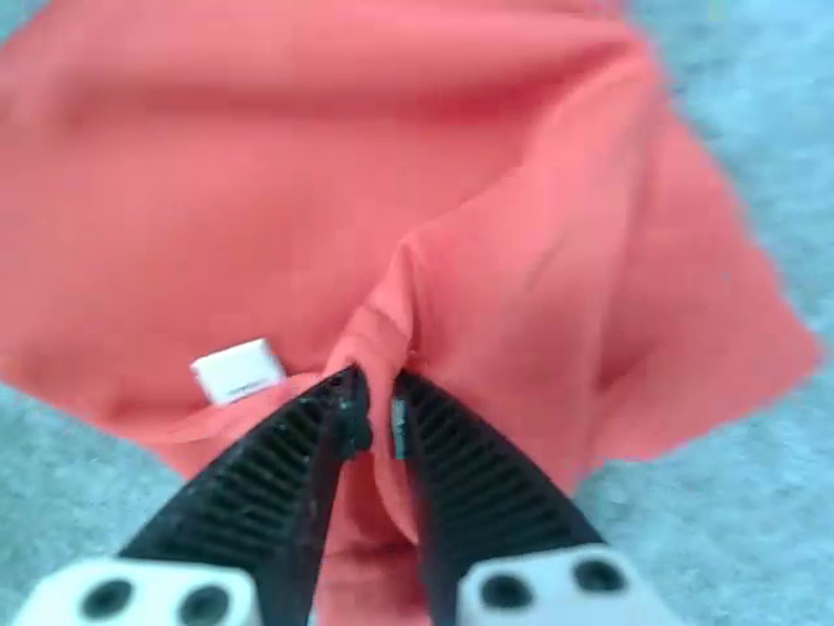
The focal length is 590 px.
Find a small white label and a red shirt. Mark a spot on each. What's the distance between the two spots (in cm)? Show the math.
Small white label: at (237, 372), depth ≈ 15.7 cm
Red shirt: at (495, 249), depth ≈ 14.8 cm
Difference in the image plane ≈ 7.4 cm
Depth difference = 15.7 - 14.8 = 0.9 cm
Total distance = √(difference in the image plane² + depth difference²) = √(7.4² + 0.9²) = 7.5 cm
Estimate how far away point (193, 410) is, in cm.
16.3
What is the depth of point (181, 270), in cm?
14.9
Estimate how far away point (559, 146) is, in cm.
14.1
